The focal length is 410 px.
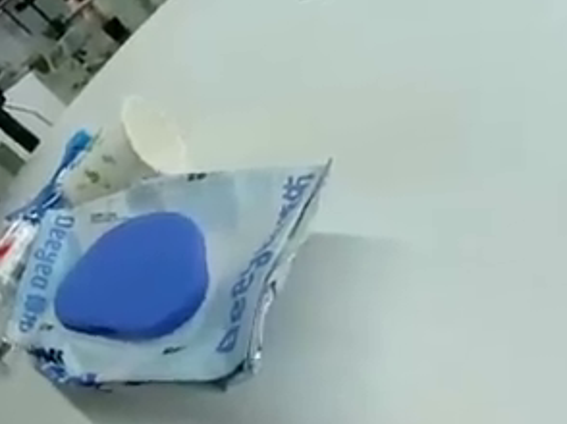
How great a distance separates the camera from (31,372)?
0.237m

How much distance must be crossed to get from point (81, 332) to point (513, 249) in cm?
21.4

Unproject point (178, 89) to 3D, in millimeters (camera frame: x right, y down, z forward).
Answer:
(-107, -137, 422)

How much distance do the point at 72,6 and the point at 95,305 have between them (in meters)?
5.336

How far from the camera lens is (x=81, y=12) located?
4020mm

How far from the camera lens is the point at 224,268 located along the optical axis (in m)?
0.168

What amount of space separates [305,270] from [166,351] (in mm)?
77

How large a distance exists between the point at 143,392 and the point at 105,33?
4.930 m

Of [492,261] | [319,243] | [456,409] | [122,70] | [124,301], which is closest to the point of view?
[456,409]

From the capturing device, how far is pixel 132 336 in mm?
168

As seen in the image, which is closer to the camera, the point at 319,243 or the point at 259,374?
the point at 259,374

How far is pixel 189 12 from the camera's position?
643 millimetres

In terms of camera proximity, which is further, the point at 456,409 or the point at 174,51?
the point at 174,51

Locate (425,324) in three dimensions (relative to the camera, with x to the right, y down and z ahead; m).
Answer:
(0.059, 0.042, 0.153)

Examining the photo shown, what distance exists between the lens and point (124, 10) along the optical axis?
3833 millimetres

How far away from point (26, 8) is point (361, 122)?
5.458m

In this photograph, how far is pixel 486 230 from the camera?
0.547ft

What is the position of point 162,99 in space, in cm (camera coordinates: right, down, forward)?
(-12.6, -12.8, 42.5)

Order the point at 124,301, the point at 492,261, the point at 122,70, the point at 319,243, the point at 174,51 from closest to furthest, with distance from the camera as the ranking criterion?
the point at 492,261 → the point at 124,301 → the point at 319,243 → the point at 174,51 → the point at 122,70

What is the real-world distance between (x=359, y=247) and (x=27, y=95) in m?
2.146

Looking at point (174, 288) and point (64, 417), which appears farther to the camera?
point (64, 417)

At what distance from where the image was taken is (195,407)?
0.170 metres

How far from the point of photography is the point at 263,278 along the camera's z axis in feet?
0.437
